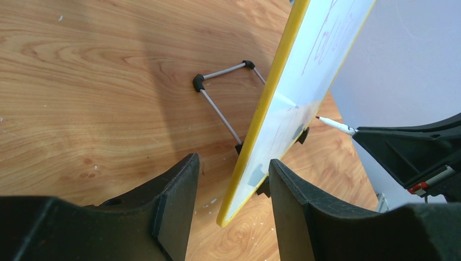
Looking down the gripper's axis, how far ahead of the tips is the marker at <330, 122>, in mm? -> 132 mm
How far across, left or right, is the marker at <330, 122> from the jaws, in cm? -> Right 12.7 cm
